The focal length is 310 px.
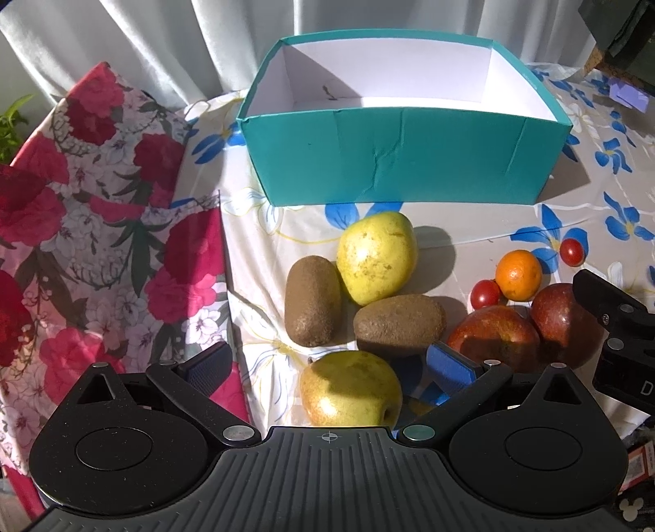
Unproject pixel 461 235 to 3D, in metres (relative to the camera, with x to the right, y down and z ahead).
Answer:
(0.125, -0.032, 0.266)

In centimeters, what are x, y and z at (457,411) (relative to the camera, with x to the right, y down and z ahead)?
(3.3, 3.6, 6.7)

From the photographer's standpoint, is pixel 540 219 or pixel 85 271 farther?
pixel 540 219

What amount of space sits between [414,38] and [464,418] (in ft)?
1.352

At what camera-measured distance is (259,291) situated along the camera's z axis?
262 millimetres

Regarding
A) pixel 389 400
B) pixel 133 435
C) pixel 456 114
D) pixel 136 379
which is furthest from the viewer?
pixel 456 114

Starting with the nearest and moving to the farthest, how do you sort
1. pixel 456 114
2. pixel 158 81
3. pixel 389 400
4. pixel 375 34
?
pixel 389 400 < pixel 456 114 < pixel 375 34 < pixel 158 81

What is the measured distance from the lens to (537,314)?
0.182 metres

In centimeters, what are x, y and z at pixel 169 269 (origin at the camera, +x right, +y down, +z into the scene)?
(-16.3, -0.1, 28.7)

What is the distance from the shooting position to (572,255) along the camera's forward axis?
0.223 m

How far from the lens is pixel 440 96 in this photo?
37.1cm

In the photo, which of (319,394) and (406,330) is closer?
(319,394)

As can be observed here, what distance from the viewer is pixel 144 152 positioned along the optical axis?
0.311 m

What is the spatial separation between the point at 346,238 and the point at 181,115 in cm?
42.5

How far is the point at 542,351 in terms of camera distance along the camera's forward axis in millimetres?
177

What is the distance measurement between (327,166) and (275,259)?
96 mm

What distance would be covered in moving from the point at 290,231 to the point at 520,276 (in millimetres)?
208

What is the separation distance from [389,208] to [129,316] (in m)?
0.282

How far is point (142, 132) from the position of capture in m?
0.312

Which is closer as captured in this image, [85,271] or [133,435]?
[133,435]

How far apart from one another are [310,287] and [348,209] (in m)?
0.111

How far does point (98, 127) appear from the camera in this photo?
0.255 metres

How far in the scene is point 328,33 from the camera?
0.302 meters
